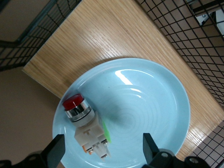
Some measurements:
Question: Along the gripper's own up/down axis, how far is the red button at (85,124) from the gripper's pointing line (cm)? A rough figure will do. Reply in plain English.
Answer: Approximately 2 cm up.

Question: left or right for the red button at (85,124)
Reply in plain English.
Answer: Left, I think.

